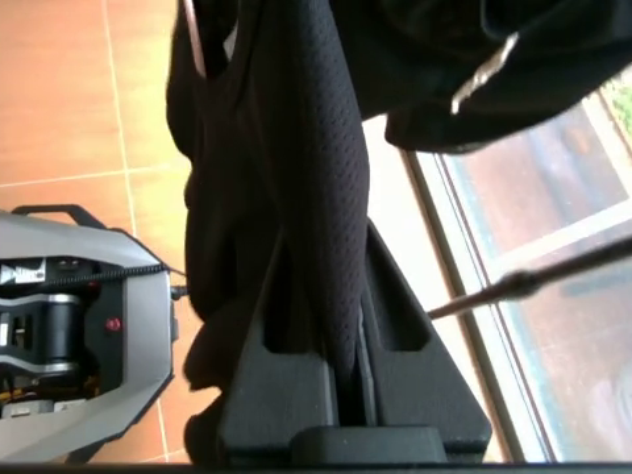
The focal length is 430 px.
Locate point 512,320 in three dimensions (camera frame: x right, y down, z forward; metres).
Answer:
(0.598, 0.254, 1.321)

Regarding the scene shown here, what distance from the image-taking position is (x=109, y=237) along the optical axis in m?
1.029

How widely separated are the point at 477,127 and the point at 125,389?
0.879 metres

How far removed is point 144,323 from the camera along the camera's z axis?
0.984 metres

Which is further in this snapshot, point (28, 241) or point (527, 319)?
point (527, 319)

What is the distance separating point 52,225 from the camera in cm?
97.0

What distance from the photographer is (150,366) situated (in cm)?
95.2

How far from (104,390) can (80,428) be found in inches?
3.39

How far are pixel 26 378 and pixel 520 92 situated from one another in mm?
1152

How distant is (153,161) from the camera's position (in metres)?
1.306

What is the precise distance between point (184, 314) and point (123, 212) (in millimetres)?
355

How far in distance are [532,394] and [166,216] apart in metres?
1.202

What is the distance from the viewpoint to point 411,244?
137.4cm

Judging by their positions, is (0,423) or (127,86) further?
(127,86)

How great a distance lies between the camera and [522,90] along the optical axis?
1.893 feet

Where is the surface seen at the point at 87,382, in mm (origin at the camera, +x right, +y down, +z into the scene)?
(-530, 338, 957)

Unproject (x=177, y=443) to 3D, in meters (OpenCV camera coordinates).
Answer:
(-0.357, 0.530, 1.071)

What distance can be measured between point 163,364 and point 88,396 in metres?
0.192

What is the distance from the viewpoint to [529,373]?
1273mm

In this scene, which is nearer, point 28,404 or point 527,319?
point 28,404

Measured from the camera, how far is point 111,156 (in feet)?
4.188
